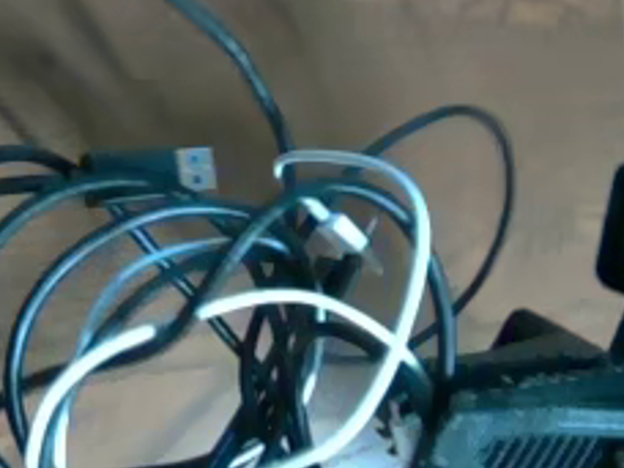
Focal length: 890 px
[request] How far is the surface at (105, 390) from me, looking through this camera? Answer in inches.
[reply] 13.9in
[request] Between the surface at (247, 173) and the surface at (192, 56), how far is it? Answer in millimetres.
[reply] 64mm
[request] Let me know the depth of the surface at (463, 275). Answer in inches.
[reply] 24.3in
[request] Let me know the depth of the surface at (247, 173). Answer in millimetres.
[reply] 429mm
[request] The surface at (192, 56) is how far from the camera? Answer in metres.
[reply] 0.400m
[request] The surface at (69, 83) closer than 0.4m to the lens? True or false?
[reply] True
